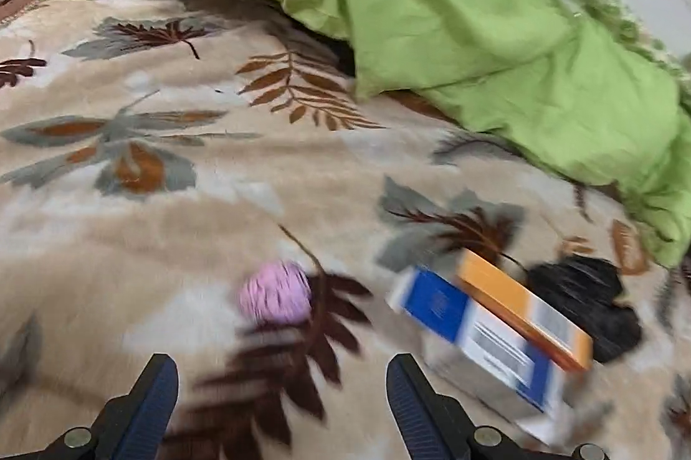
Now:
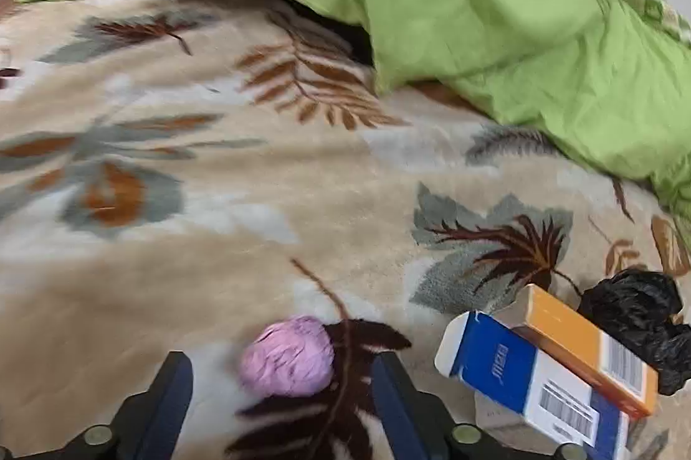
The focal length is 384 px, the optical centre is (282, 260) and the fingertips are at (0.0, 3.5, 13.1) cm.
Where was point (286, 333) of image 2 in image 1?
[276, 271]
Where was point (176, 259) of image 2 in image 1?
[192, 219]
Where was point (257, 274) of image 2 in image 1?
[254, 234]
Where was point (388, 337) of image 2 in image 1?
[354, 287]
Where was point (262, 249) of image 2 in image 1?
[258, 216]
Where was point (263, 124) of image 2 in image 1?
[259, 121]
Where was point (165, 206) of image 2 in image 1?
[181, 180]
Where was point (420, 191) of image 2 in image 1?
[386, 181]
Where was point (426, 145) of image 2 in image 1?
[396, 145]
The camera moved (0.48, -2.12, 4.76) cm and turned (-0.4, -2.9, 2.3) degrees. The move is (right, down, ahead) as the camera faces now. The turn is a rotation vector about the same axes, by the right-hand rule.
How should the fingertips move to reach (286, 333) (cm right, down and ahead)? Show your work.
Same point in image 1: (276, 271)
Lens distortion: small
Without the rotation = (276, 271) rotated by (0.4, 2.9, -2.3) degrees = (296, 268)
Disparity in y = 268 - 333 = -65 px
Pixels from centre = 268 - 260 = 8 px
Depth = (focal length * move down - pixels from centre * move ahead) / disparity = (384 * (-2.12) - 8 * 4.76) / (-65) = (-814.08 - 38.08) / (-65) = -852.16 / (-65) = 13.1 cm
Right of the camera = (x - centre x) * depth / focal length = (286 - 282) * 13.1 / 384 = 0.1 cm
Down from the camera = (y - centre y) * depth / focal length = (333 - 260) * 13.1 / 384 = 2.5 cm
From the fingertips = (right, down, depth) - fingertips = (0.1, 2.5, 13.1) - (0.0, 3.5, 13.1) = (0.1, -1.0, 0.0) cm
Between the fingers? yes
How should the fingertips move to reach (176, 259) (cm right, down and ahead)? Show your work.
Same point in image 1: (192, 219)
Lens distortion: small
Without the rotation = (192, 219) rotated by (0.4, 2.9, -2.3) degrees = (211, 220)
Disparity in y = 220 - 259 = -39 px
Pixels from centre = 220 - 260 = -40 px
Depth = (focal length * move down - pixels from centre * move ahead) / disparity = (384 * (-2.12) - (-40) * 4.76) / (-39) = (-814.08 - (-190.4)) / (-39) = -623.68 / (-39) = 16.0 cm
Right of the camera ≈ -4.6 cm
Down from the camera ≈ 0.0 cm
From the fingertips = (right, down, depth) - fingertips = (-4.6, 0.0, 16.0) - (0.0, 3.5, 13.1) = (-4.6, -3.5, 2.9) cm
Between the fingers? no
